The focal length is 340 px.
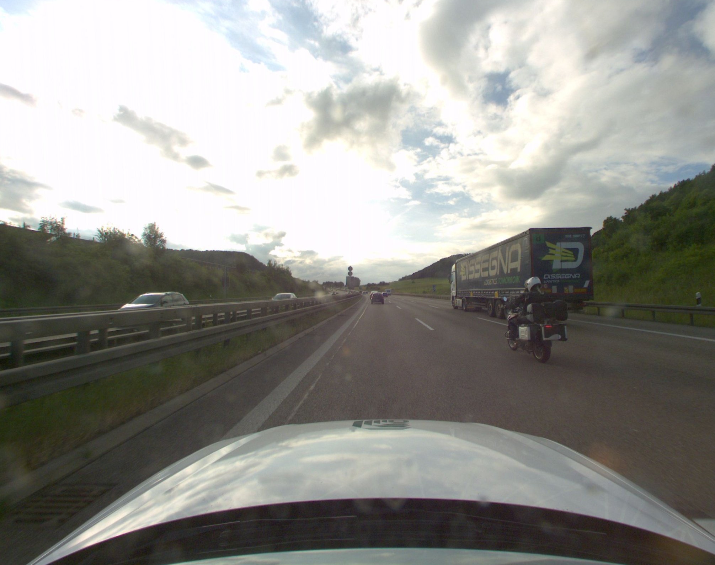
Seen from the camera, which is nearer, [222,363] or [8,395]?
[8,395]

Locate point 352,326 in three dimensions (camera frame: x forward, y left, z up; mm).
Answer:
(15772, 156, -1989)

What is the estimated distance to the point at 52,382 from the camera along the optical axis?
3580mm

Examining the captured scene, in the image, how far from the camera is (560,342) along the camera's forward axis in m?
5.58

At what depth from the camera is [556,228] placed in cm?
1288

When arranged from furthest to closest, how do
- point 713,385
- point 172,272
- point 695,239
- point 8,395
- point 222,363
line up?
point 172,272 > point 695,239 > point 222,363 > point 713,385 > point 8,395

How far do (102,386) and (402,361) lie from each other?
5274 mm

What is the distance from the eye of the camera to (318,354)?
28.5 ft

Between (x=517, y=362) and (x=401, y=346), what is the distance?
334cm

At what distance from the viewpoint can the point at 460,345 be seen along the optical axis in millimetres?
9554

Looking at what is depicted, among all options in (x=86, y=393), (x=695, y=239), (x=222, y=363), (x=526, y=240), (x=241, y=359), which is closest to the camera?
(x=86, y=393)

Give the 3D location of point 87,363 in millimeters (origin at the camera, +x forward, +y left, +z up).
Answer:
(3936, 2934, -883)

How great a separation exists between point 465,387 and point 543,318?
249 centimetres

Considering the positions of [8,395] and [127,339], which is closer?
[8,395]

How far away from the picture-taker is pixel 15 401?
3.19 meters

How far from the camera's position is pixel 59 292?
91.4 ft

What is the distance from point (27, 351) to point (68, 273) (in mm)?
29820

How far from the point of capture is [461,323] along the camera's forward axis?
16.3 metres

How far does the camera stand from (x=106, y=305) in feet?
90.2

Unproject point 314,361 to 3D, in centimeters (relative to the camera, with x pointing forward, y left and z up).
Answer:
(775, 92, -175)

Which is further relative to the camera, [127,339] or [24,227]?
[24,227]

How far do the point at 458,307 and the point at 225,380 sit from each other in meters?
23.5

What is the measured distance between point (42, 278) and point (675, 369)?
36534 millimetres
